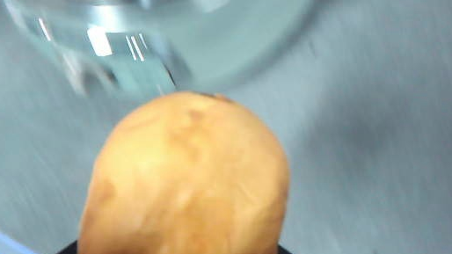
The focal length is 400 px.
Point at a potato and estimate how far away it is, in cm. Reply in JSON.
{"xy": [183, 239], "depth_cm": 8.4}
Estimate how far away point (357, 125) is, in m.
0.313
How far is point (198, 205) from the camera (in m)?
0.085
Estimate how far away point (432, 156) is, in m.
0.301
